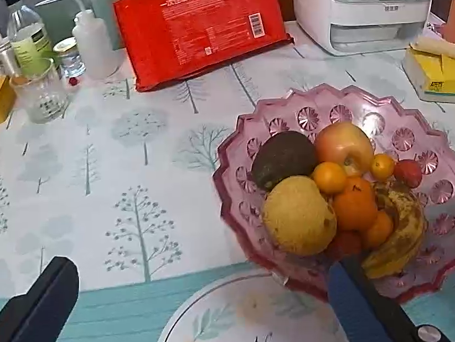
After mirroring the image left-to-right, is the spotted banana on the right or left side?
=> left
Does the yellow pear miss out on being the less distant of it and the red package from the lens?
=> no
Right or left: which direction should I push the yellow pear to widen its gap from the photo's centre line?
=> right
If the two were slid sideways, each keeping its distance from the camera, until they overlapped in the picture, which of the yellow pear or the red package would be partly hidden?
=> the red package
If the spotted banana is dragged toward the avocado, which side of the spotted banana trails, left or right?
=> right
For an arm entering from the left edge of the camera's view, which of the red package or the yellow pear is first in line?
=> the red package
